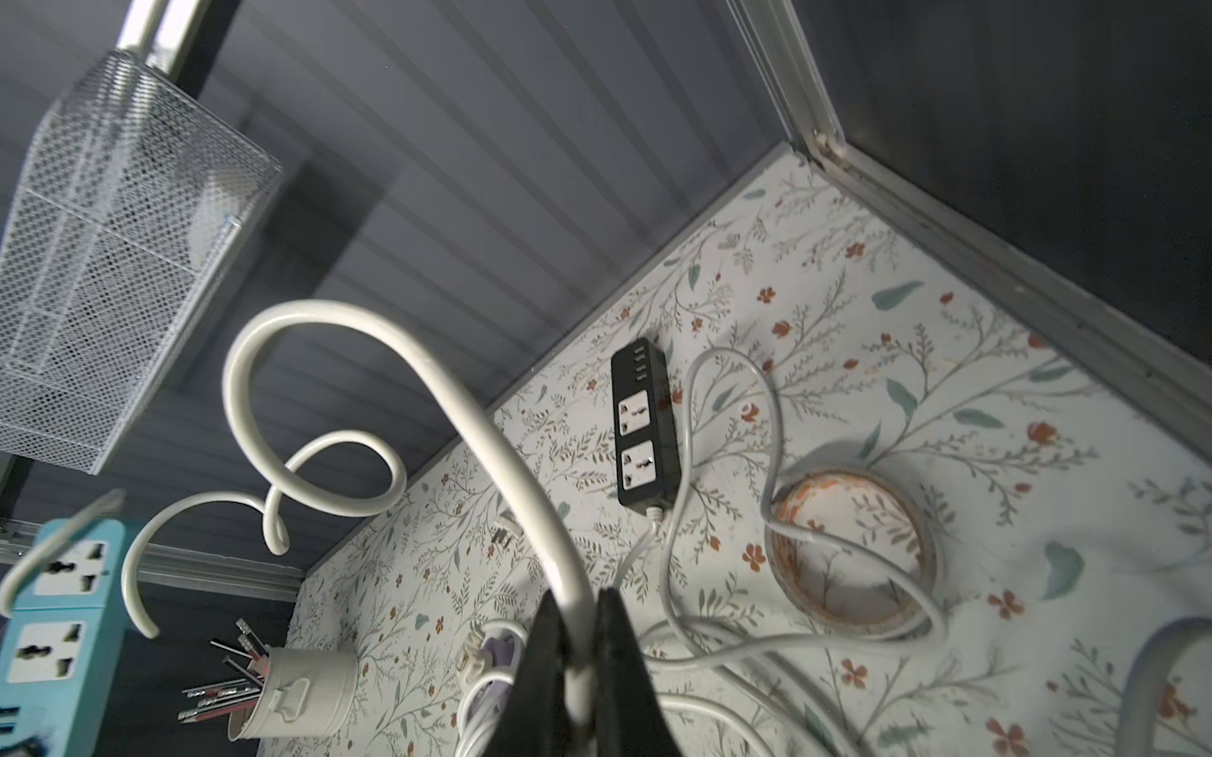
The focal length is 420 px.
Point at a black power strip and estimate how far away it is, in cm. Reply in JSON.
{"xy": [646, 461], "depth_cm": 37.2}
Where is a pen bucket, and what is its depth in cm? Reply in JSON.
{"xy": [305, 703], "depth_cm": 53.2}
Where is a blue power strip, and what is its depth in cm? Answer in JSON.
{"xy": [86, 603], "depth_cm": 29.4}
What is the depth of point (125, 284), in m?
0.374
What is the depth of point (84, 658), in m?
0.290
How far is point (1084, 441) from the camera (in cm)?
21.8
